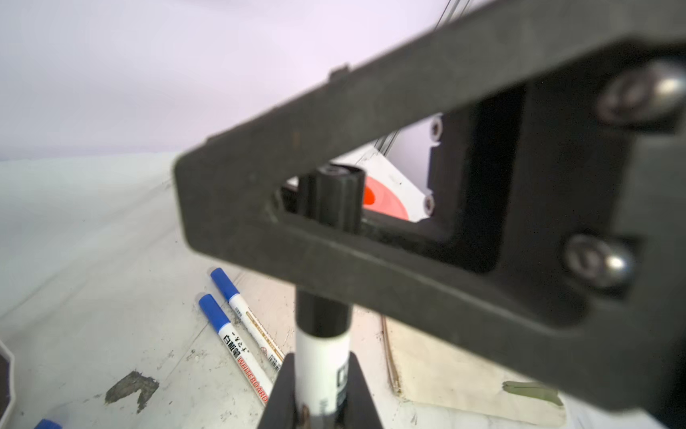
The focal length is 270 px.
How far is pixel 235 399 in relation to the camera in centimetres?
21.6

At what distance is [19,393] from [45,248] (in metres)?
0.118

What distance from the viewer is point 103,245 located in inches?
9.78

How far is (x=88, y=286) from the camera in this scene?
0.220 metres

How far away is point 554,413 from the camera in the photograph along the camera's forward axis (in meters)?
0.347

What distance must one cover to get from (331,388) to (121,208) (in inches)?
13.14

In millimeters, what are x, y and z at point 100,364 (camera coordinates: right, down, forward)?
(-186, 107, 191)

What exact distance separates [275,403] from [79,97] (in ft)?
1.243

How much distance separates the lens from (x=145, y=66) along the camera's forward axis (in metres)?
0.294

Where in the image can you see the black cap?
(333, 199)

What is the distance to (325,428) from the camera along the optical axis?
0.206 feet

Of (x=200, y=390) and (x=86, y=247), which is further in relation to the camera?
(x=86, y=247)

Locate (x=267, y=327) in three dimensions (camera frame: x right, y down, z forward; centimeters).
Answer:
(-7.8, 10.7, 26.8)

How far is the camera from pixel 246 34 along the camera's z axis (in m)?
0.348

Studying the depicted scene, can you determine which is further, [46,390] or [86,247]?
[86,247]

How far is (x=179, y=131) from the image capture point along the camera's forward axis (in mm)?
367

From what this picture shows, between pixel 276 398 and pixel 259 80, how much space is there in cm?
42.6

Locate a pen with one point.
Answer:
(321, 340)
